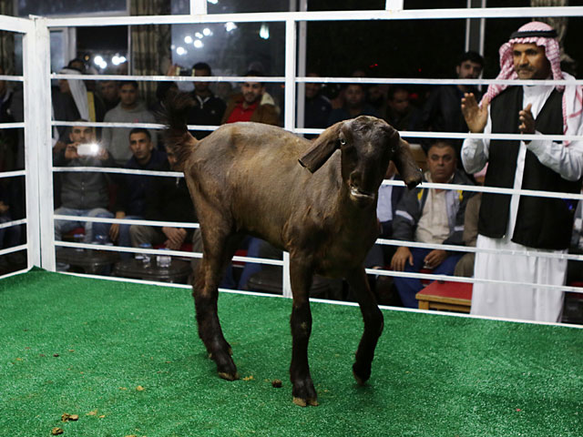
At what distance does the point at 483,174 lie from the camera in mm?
5379

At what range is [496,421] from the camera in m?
2.85

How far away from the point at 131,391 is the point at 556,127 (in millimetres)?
3156

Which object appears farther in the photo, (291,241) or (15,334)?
(15,334)

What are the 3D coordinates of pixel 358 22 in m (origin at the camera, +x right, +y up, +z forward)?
(0.71, 2.08, 6.96)

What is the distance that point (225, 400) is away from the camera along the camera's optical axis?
3002mm

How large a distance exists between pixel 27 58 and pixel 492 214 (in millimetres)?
3629

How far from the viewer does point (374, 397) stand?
3.07m

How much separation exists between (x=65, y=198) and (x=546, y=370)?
4431 mm

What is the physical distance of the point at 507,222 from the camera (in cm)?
452

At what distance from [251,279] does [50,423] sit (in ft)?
8.28

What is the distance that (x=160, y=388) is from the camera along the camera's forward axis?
3.12 meters

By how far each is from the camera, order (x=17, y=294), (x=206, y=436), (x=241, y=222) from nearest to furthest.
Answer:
(x=206, y=436) < (x=241, y=222) < (x=17, y=294)

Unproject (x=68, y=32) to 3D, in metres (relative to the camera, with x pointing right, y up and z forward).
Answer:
(-2.78, 2.33, 8.19)

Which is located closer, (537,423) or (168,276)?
(537,423)

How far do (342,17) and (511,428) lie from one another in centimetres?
266

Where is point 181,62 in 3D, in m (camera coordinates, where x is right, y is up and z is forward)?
(-1.26, 1.80, 7.55)

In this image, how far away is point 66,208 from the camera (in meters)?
6.04

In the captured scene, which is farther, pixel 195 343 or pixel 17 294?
pixel 17 294

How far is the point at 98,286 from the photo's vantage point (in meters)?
4.84

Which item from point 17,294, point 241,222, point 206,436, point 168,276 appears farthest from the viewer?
point 168,276

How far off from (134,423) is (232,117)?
11.6 ft

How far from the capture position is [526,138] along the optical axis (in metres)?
4.06
